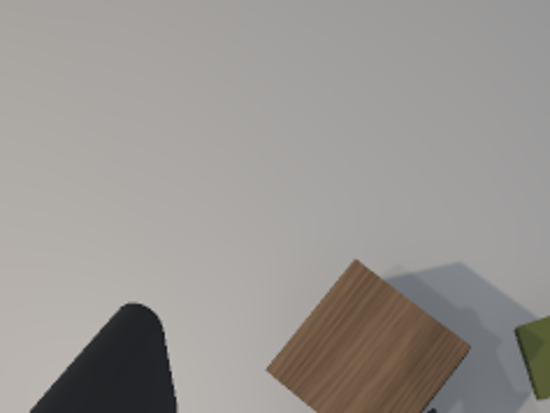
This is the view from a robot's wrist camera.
<question>hey which is further back, the block located at x=367, y=360 or pixel x=154, y=272</question>
<answer>Between pixel x=154, y=272 and the block located at x=367, y=360, the one that lies farther from the camera is pixel x=154, y=272.</answer>
<question>Is pixel x=321, y=353 nearer than 60 cm to the camera or not? True or false?</question>
<answer>True.</answer>
<question>How far is the block located at x=367, y=360 to pixel x=154, y=272?</question>
<answer>Pixel x=154, y=272 lies at a distance from the block located at x=367, y=360 of about 12.5 cm.</answer>
<question>How far is pixel x=323, y=286 from where the picture was taken?</question>
<answer>The depth of pixel x=323, y=286 is 32.2 cm.</answer>
